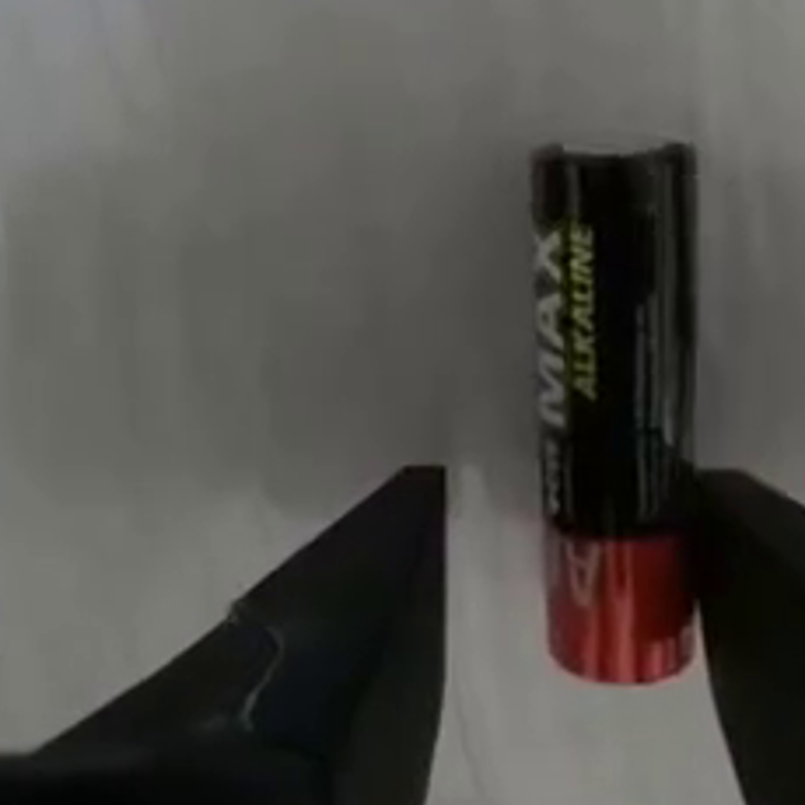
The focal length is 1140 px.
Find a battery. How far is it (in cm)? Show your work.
Location: (610, 197)
Endpoints: (614, 155), (614, 680)
Apparent size = 680 - 155 = 525 px
True size: about 4.5 cm
Distance = focal length * true size / apparent size = 1140 * 4.5 / 525 = 9.8 cm
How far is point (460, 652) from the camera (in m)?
0.120
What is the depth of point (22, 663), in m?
0.124
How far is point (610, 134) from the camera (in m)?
0.106
